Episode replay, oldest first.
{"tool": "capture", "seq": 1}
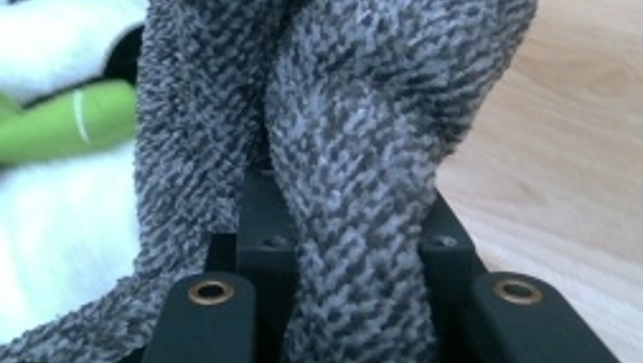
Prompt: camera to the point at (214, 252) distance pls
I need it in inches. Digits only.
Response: 3.5

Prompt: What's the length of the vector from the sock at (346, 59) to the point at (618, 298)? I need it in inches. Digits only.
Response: 6.1

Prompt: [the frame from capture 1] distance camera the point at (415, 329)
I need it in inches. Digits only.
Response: 2.9

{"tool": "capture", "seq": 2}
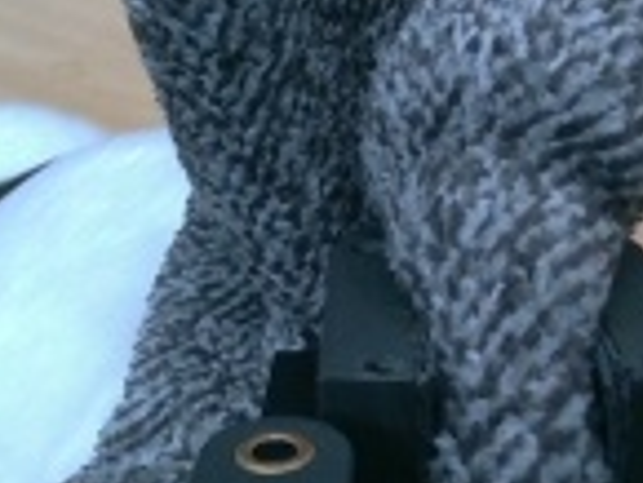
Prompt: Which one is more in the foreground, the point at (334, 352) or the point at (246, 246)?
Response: point at (334, 352)

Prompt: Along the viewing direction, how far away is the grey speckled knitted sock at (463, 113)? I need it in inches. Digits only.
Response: 3.3

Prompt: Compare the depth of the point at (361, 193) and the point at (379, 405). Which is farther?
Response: point at (361, 193)

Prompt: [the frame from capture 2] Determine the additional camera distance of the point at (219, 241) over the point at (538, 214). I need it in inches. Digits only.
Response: 1.1

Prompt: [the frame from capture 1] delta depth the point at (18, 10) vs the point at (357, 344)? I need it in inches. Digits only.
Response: 4.9

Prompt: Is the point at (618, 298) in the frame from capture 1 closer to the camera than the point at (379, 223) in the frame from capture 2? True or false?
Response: False

